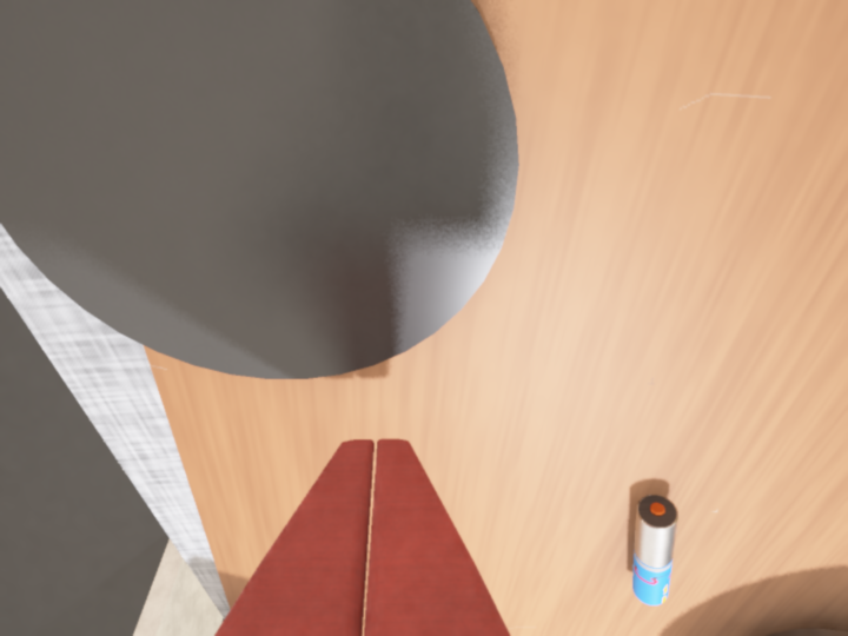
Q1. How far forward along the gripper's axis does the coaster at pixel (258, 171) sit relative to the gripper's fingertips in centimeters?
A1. roughly 0.7 cm

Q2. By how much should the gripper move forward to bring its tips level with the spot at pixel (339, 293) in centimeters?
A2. roughly 0.7 cm

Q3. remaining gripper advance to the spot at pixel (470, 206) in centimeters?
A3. roughly 0.7 cm

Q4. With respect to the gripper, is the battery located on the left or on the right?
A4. right

